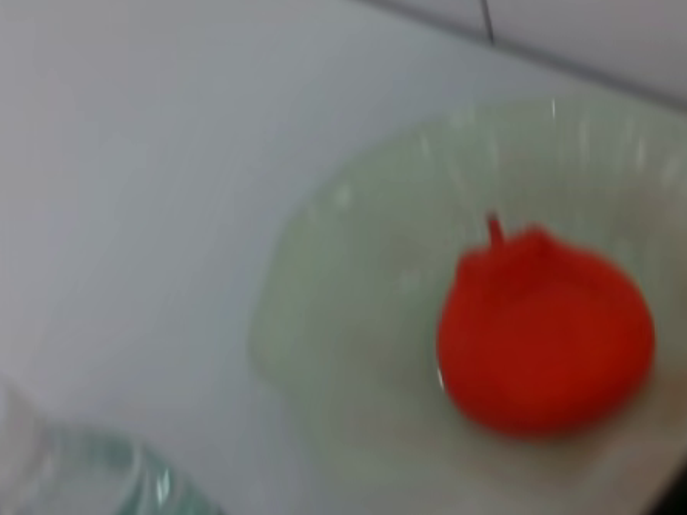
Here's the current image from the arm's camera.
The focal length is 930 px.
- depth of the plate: 41.6 centimeters
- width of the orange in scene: 7.9 centimeters
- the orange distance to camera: 33.9 centimeters
